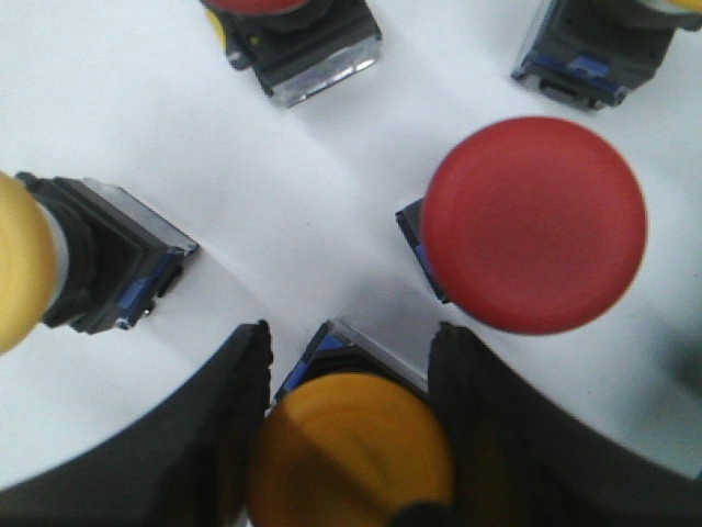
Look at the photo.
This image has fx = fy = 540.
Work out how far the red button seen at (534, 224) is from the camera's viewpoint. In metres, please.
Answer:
0.092 m
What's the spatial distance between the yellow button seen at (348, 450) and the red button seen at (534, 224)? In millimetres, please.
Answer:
52 mm
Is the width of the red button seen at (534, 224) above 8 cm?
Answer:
no
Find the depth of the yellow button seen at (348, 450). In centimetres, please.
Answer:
9.7 cm
